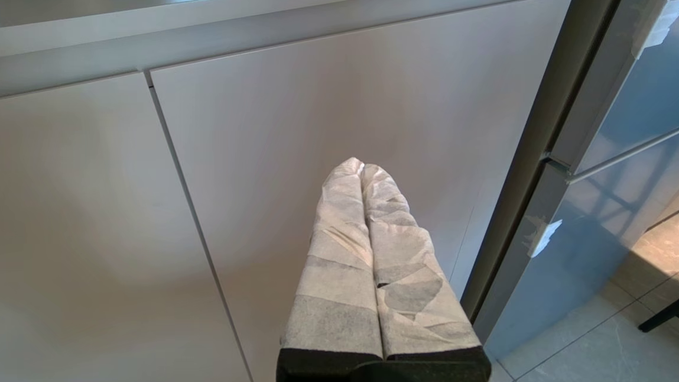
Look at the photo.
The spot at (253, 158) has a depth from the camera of 42.8 cm.
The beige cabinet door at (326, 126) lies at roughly 45.0 cm from the camera.
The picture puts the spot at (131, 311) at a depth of 48.4 cm.
